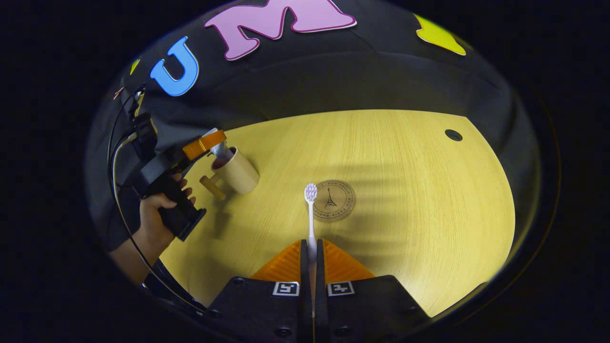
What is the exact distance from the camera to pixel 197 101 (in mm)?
432

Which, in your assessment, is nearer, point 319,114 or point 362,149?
point 362,149

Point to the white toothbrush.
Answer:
(310,215)

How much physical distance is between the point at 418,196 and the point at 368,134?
0.22m

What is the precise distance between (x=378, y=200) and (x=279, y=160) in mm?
258

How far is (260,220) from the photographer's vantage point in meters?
0.28

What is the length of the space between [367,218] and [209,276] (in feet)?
1.14

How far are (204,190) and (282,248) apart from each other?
0.35m

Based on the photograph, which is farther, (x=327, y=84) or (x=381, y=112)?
(x=381, y=112)

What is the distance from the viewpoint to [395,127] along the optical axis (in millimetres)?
340

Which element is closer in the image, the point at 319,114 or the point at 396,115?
the point at 396,115

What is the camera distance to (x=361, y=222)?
8.55 inches

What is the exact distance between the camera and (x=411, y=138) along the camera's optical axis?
29.7 cm

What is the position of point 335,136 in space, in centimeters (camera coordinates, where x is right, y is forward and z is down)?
(7.9, 38.4, -11.9)

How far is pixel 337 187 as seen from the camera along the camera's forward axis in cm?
27.5

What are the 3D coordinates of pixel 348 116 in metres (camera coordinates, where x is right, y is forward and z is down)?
(0.132, 0.434, -0.209)

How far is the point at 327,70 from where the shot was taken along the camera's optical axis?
12.06 inches

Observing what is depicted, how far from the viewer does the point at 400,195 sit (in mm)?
223
